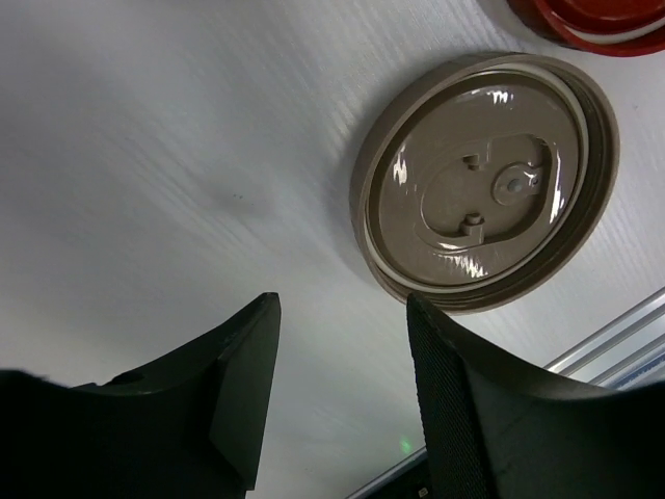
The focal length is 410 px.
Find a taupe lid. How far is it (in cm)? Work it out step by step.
Position in the image: (483, 176)
Endpoints: (353, 187), (613, 177)
Size in the image = √((613 - 353)² + (187 - 177)²) = 260 px
Actual size ≈ 11.4 cm
Distance = focal length · actual size / size in the image = 410 · 11.4 / 260 = 18.0 cm
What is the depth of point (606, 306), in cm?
24.6
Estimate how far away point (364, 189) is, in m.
0.160
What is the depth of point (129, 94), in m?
0.136
